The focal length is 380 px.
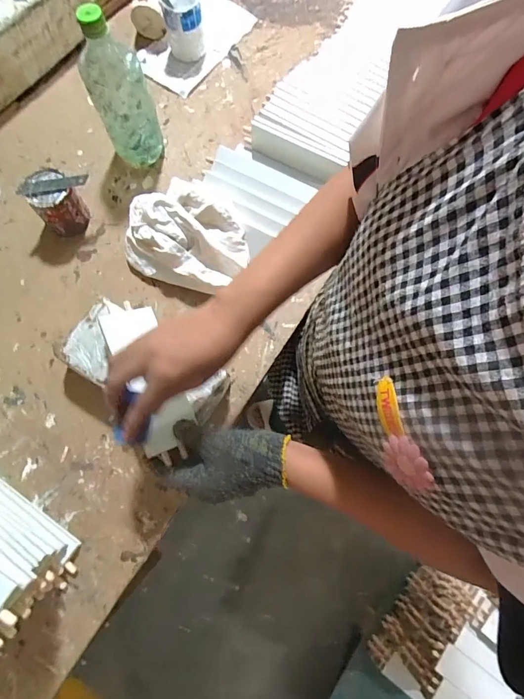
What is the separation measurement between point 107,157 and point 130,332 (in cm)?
36.5

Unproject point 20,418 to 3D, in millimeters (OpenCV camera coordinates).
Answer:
(-337, 96, 524)

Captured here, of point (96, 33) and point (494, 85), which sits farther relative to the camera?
point (96, 33)

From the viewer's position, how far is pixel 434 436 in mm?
220

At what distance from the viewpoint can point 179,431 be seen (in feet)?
1.407

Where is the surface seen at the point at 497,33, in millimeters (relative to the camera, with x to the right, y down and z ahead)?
(116, -156, 185)

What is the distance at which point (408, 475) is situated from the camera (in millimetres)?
245

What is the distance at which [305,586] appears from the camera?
123.6 centimetres

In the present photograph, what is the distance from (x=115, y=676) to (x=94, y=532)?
94.9 centimetres

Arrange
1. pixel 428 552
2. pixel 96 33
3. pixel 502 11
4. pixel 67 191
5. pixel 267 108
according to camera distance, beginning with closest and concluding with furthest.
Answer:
pixel 502 11, pixel 428 552, pixel 96 33, pixel 67 191, pixel 267 108

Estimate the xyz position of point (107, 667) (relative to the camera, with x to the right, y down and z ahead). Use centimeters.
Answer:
(-44.5, 91.6, 108.3)

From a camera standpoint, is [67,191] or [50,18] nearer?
[67,191]

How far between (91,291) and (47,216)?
120mm

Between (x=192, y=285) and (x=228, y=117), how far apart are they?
0.336 metres

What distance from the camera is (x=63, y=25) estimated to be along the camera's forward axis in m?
0.653

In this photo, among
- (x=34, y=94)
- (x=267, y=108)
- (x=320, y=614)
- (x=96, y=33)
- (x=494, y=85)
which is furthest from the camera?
(x=320, y=614)

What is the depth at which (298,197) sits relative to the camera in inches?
21.91

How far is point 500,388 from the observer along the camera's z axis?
178mm

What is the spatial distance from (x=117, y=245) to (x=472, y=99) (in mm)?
510

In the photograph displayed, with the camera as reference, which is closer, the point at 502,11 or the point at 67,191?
the point at 502,11

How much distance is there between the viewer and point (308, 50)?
716 millimetres

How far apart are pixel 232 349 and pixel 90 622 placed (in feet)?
1.307

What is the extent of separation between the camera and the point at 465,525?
23.4 centimetres
